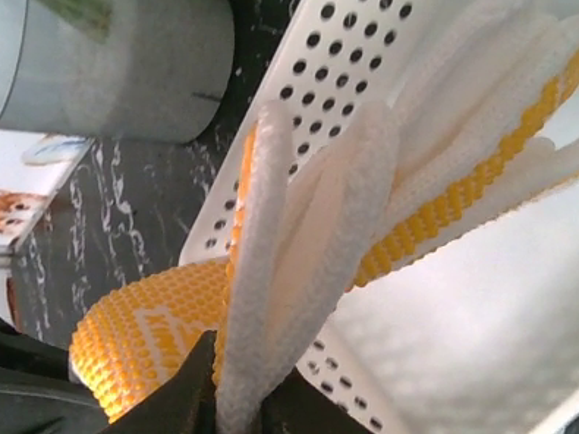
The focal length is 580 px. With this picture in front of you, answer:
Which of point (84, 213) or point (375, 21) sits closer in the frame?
point (375, 21)

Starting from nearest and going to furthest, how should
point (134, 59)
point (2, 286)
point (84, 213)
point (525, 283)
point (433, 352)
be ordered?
point (525, 283) < point (433, 352) < point (134, 59) < point (84, 213) < point (2, 286)

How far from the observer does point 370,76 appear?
339mm

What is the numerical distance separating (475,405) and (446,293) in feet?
0.196

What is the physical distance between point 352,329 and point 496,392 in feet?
0.306

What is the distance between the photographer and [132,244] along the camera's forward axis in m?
0.578

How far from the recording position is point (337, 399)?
317mm

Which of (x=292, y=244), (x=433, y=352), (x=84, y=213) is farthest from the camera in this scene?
(x=84, y=213)

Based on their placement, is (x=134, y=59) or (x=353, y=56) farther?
(x=134, y=59)

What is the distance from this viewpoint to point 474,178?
12.4cm

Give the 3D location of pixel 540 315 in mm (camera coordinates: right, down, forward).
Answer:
(118, 47, 276)

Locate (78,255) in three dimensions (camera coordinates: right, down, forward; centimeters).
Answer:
(-25.5, 4.7, 67.8)

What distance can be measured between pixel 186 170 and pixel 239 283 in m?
0.425

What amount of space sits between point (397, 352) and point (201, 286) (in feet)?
0.635

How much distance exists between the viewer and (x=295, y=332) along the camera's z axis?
3.83 inches

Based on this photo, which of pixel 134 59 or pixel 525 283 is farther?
pixel 134 59

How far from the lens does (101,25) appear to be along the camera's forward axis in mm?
390

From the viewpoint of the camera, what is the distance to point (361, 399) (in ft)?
1.071

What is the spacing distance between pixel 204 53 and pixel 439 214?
0.357 meters

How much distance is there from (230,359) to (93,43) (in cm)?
35.0

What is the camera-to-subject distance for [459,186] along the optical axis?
123 millimetres

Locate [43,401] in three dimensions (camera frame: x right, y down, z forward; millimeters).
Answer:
(-78, 58, 172)

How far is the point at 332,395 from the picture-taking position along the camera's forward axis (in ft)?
1.044
